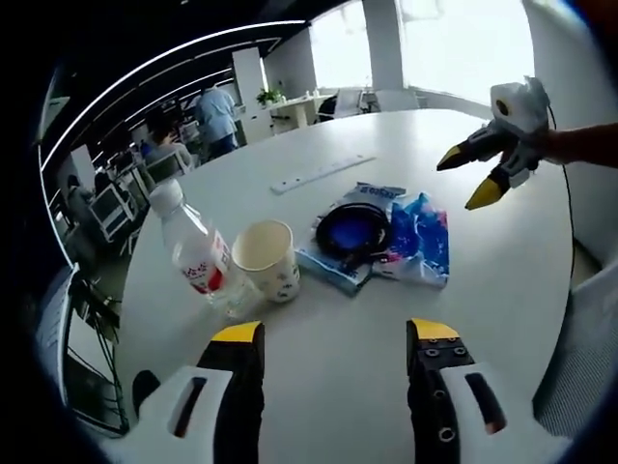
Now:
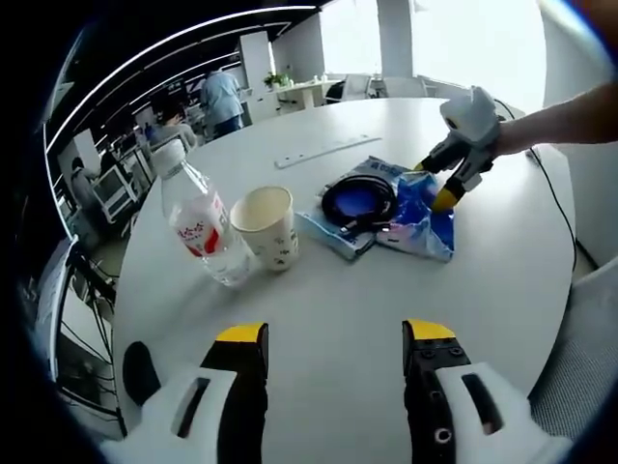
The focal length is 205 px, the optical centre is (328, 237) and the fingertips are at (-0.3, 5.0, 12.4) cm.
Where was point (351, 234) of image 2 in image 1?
[348, 268]
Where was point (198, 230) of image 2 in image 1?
[202, 270]
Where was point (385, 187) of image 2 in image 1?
[379, 214]
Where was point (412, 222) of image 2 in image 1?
[407, 252]
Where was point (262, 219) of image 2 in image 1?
[263, 258]
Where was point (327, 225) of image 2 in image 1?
[325, 260]
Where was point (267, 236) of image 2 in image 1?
[270, 272]
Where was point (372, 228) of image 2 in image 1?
[369, 260]
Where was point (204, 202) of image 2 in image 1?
[205, 243]
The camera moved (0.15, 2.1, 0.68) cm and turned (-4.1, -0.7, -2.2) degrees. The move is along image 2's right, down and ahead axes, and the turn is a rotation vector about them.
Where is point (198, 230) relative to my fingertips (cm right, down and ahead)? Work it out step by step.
Same point in image 1: (202, 270)
Lens distortion: too large to triangulate
Depth: about 15.9 cm
Right of the camera: about -11.9 cm
Down from the camera: about -0.6 cm
Offset = (right, down, depth) - fingertips = (-11.9, -0.6, 15.9) - (-0.3, 5.0, 12.4) = (-11.6, -5.6, 3.5) cm
Between the fingers? no
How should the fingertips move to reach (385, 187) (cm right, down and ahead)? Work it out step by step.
Same point in image 1: (379, 214)
Lens distortion: too large to triangulate
Depth: about 29.9 cm
Right of the camera: about 8.7 cm
Down from the camera: about -7.7 cm
Offset = (right, down, depth) - fingertips = (8.7, -7.7, 29.9) - (-0.3, 5.0, 12.4) = (9.0, -12.7, 17.5) cm
Between the fingers? no
